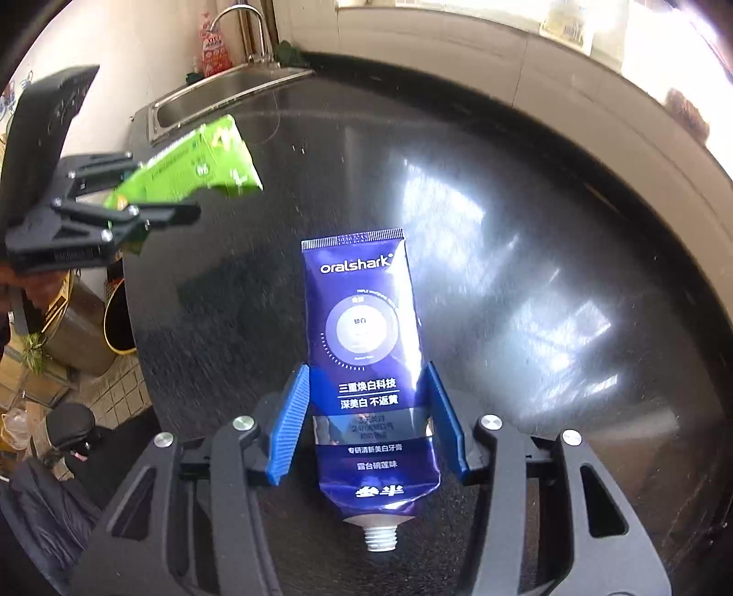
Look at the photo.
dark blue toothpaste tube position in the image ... 367,367
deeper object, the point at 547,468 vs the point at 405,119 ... the point at 405,119
